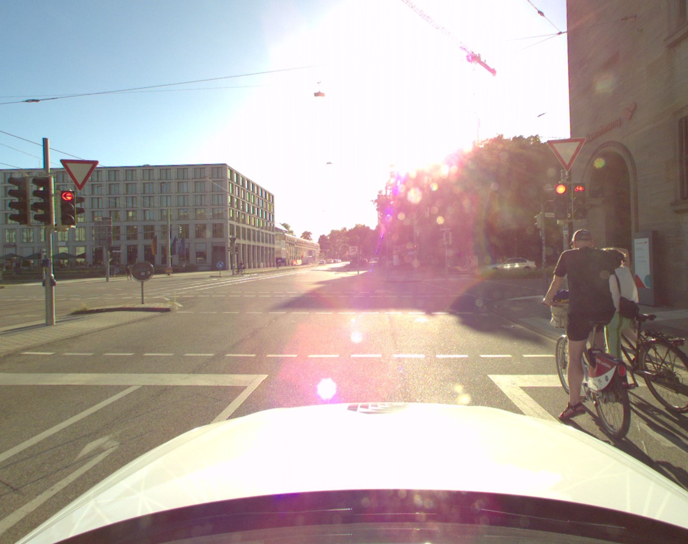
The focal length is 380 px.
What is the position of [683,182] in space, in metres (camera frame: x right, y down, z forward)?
(8.19, -2.13, 8.51)

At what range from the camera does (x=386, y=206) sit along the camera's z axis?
1860 inches

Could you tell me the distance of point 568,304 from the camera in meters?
3.54

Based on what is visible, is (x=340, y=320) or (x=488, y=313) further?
(x=488, y=313)

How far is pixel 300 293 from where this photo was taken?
17.9 metres

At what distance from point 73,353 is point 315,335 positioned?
164 inches

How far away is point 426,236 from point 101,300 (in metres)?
33.9

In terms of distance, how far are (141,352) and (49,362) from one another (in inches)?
48.6

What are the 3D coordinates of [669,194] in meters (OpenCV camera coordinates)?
(8.25, -1.93, 8.97)

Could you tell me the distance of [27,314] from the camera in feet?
42.9

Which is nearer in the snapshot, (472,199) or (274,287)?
(274,287)

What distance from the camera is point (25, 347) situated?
24.1 feet

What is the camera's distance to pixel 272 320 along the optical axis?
33.5 feet

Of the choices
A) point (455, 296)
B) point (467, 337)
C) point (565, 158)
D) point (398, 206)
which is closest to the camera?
point (467, 337)

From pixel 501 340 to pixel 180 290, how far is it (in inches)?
752

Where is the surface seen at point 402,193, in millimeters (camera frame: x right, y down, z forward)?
(7863, -10301, 49712)

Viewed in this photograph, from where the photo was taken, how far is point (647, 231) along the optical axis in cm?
933

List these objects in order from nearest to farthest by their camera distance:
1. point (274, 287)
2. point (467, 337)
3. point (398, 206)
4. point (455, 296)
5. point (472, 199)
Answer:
point (467, 337) → point (455, 296) → point (274, 287) → point (472, 199) → point (398, 206)

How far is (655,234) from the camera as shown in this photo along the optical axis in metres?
9.11

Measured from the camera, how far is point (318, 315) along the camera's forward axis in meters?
11.0

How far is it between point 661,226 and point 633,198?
1339 mm

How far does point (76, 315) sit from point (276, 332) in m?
7.36

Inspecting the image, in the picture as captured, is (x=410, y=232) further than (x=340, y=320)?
Yes
